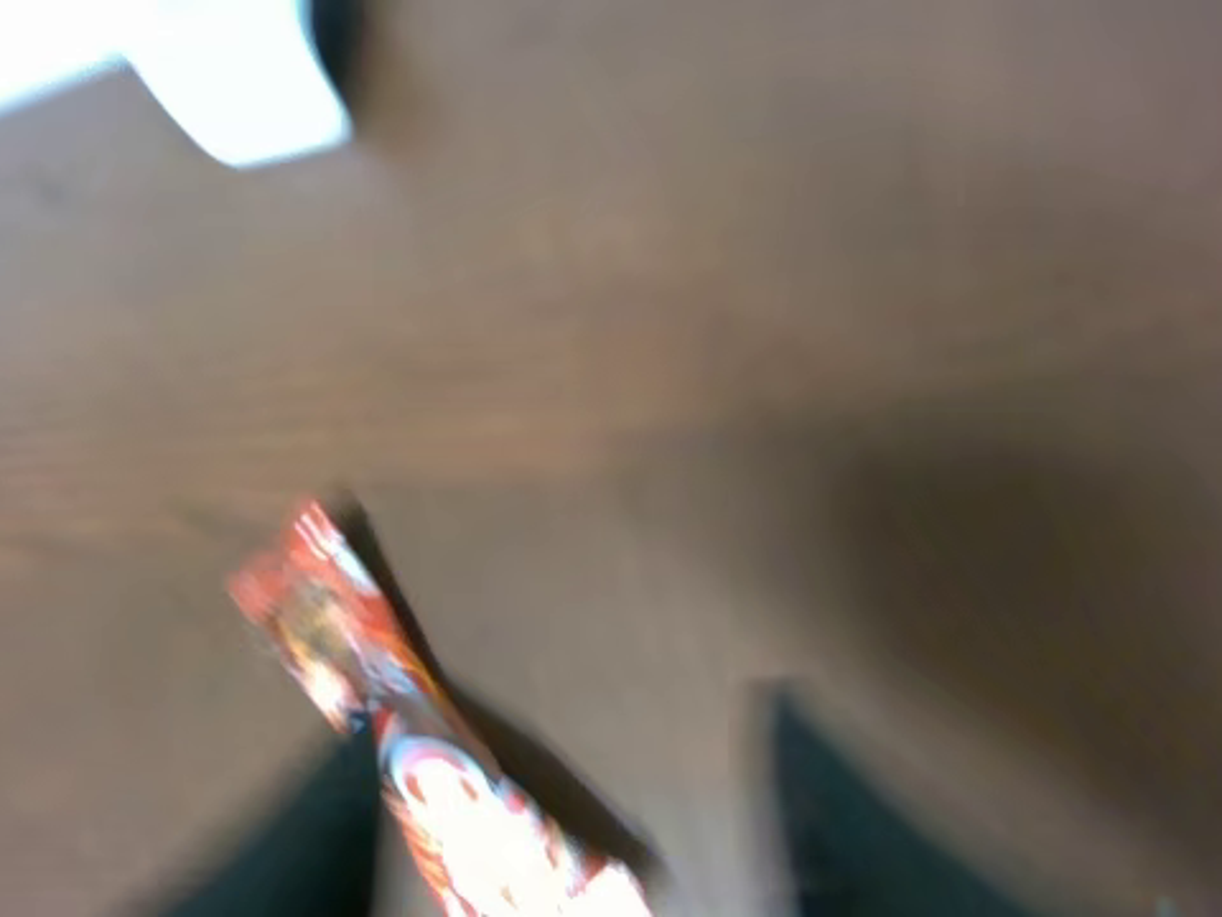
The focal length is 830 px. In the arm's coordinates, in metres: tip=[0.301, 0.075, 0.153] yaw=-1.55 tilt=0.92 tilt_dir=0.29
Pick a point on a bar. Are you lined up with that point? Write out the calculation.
Bar: pixel (418, 739)
Spot straight below the gripper: (749, 813)
Gap right in the picture: about -0.106 m
Gap up in the picture: about 0.023 m
Picture right, in the arm's axes = (cos(yaw), sin(yaw)) = (cos(-1.55), sin(-1.55)) = (0.021, -1.000)
Picture up, in the arm's axes = (-sin(yaw), cos(yaw)) = (1.000, 0.021)
Move = gap right * picture right + gap up * picture up = -0.106 * (0.021, -1.000) + 0.023 * (1.000, 0.021) = (0.021, 0.106) m
Target = tip + move = (0.301, 0.075) + (0.021, 0.106) = (0.322, 0.181) m
Length of the move = sqrt(0.021^2 + 0.106^2) = 0.108 m
Lined up (within 0.02 m)? 0.108 >= 0.02, so no
